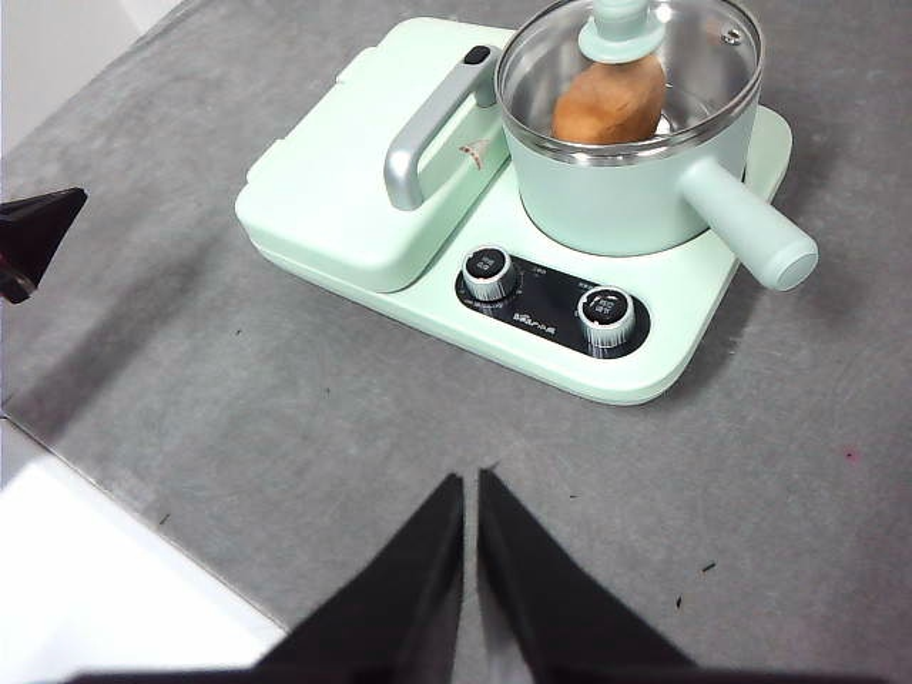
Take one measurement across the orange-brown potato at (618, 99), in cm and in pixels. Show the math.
True span ≈ 6.4 cm
Edge pixels: (559, 99), (663, 99)
Span in pixels = 663 - 559 = 104 px
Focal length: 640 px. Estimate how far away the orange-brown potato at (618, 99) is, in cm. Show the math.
Depth = focal length · true span / span in pixels = 640 · 6.4 / 104 = 39.4 cm
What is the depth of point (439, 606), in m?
0.089
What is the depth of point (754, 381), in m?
0.413
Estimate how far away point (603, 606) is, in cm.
7.8
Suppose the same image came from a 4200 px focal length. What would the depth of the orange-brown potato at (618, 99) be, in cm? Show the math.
Depth = focal length · true span / span in pixels = 4200 · 6.4 / 104 = 258.5 cm
